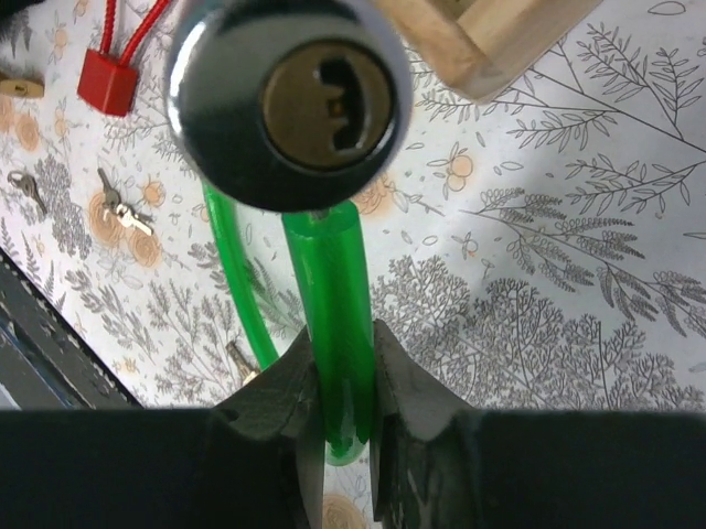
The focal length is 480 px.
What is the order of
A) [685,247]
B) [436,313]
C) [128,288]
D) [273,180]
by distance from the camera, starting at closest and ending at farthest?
[273,180], [685,247], [436,313], [128,288]

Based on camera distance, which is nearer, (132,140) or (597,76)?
(597,76)

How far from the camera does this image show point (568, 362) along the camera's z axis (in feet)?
0.69

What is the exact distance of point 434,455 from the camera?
0.150ft

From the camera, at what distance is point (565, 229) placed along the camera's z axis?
0.20 meters

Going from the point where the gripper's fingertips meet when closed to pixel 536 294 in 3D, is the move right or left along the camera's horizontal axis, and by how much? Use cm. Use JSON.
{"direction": "right", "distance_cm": 8.3}

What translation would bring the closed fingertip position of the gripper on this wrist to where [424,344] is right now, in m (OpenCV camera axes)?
(0.037, 0.020, 0.092)

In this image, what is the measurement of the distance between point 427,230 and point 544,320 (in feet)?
0.22

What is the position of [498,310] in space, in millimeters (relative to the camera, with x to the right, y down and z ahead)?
(67, 21, 221)

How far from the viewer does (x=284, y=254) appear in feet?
0.89

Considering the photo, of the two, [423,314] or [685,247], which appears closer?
[685,247]

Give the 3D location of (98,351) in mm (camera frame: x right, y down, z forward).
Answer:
(-201, 68, 372)

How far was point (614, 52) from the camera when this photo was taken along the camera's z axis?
182 millimetres

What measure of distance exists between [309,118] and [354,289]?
1.37 inches

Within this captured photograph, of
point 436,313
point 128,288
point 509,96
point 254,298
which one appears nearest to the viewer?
point 509,96

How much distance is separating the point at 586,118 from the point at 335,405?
0.16m

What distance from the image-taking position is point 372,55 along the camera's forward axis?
0.06 meters

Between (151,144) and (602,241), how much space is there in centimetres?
26.6

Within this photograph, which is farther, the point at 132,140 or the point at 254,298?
the point at 132,140

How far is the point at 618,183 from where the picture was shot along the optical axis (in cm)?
18.9

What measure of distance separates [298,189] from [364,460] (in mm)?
237

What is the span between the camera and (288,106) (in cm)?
6.1

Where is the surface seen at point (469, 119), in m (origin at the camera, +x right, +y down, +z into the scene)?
(0.051, -0.064, 0.212)

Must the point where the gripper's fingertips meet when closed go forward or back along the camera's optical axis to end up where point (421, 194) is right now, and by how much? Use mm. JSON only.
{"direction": "forward", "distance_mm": 79}

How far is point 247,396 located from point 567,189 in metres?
0.17

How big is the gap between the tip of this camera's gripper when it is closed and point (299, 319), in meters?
0.13

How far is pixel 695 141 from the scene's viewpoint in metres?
0.17
